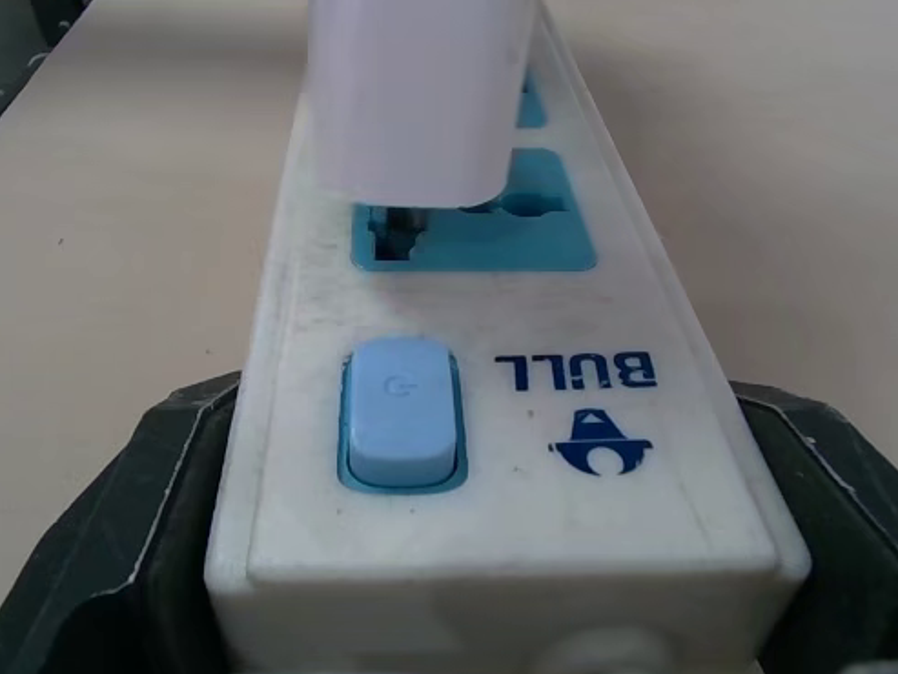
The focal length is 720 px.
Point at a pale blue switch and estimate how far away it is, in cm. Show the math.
Pixel: (401, 399)
Edges: (346, 412), (456, 412)
Apparent size = 456 - 346 = 110 px
Real size ≈ 1.1 cm
Distance from the camera = focal length * real size / apparent size = 720 * 1.1 / 110 = 7.2 cm
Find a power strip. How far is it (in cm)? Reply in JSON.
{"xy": [616, 534], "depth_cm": 6.4}
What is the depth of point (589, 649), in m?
0.067
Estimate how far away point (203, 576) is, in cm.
6.4
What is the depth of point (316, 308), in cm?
8.5
